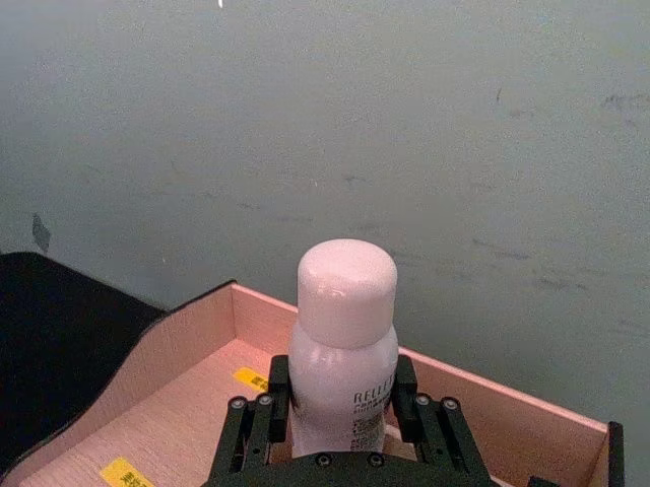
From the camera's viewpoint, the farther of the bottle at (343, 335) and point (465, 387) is point (465, 387).
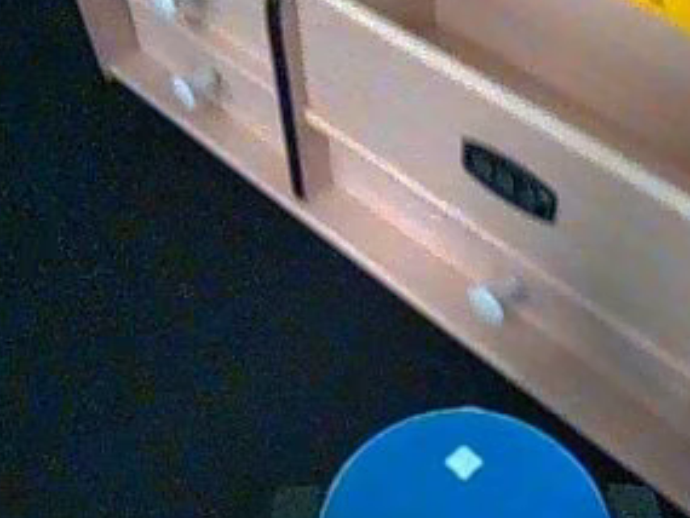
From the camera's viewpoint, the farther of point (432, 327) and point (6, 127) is point (6, 127).
